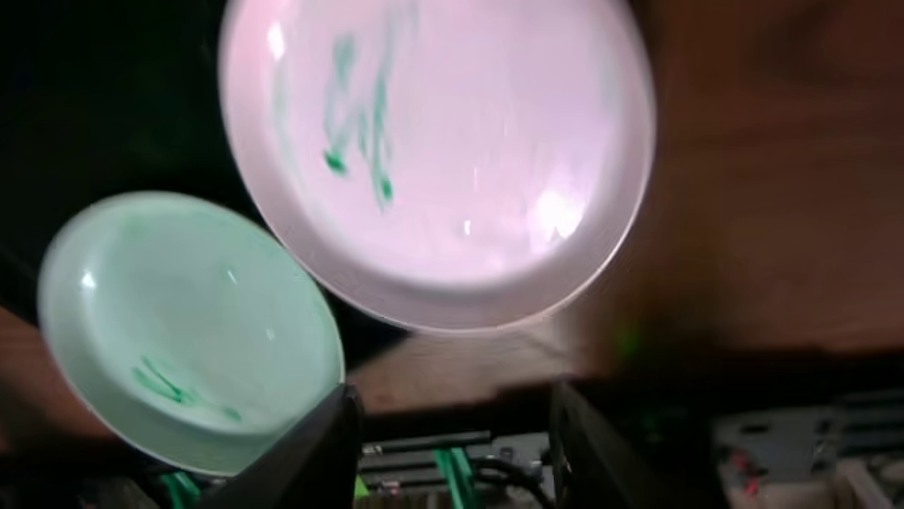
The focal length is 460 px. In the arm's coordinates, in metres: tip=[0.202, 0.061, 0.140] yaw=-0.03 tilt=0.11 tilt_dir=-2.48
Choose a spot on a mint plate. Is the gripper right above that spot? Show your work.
Mint plate: pixel (184, 332)
Going straight down, the gripper lands at: (476, 178)
Error right in the image ≈ -0.182 m
Error up in the image ≈ -0.108 m
Image right, in the arm's axes = (cos(yaw), sin(yaw)) = (cos(-0.03), sin(-0.03)) = (1.000, -0.030)
Image up, in the arm's axes = (-sin(yaw), cos(yaw)) = (0.030, 1.000)
Move = error right * image right + error up * image up = -0.182 * (1.000, -0.030) + (-0.108) * (0.030, 1.000) = (-0.185, -0.103) m
Goal = tip + move = (0.202, 0.061) + (-0.185, -0.103) = (0.017, -0.042) m
Length of the move = sqrt((-0.185)^2 + (-0.103)^2) = 0.212 m
Lined up (within 0.02 m)? 0.212 >= 0.02, so no
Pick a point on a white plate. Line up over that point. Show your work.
White plate: pixel (438, 156)
Going straight down, the gripper lands at: (476, 178)
Error right in the image ≈ -0.018 m
Error up in the image ≈ 0.010 m
Image right, in the arm's axes = (cos(yaw), sin(yaw)) = (cos(-0.03), sin(-0.03)) = (1.000, -0.030)
Image up, in the arm's axes = (-sin(yaw), cos(yaw)) = (0.030, 1.000)
Move = error right * image right + error up * image up = -0.018 * (1.000, -0.030) + 0.010 * (0.030, 1.000) = (-0.018, 0.011) m
Goal = tip + move = (0.202, 0.061) + (-0.018, 0.011) = (0.184, 0.072) m
Length of the move = sqrt((-0.018)^2 + 0.011^2) = 0.021 m
Lined up before moving (within 0.02 m)? 0.021 >= 0.02, so no
